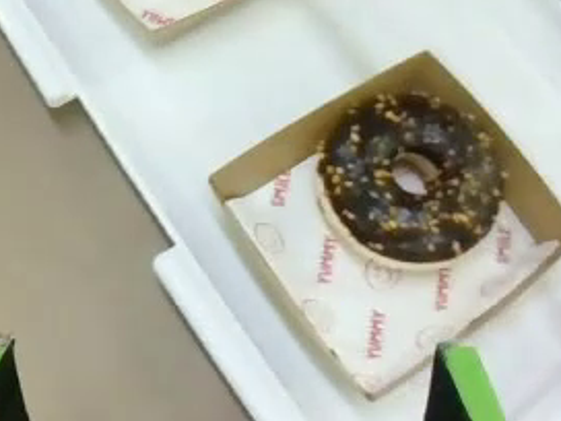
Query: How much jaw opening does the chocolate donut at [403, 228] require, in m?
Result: 0.090 m.
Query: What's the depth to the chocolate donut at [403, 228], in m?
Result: 0.336 m.
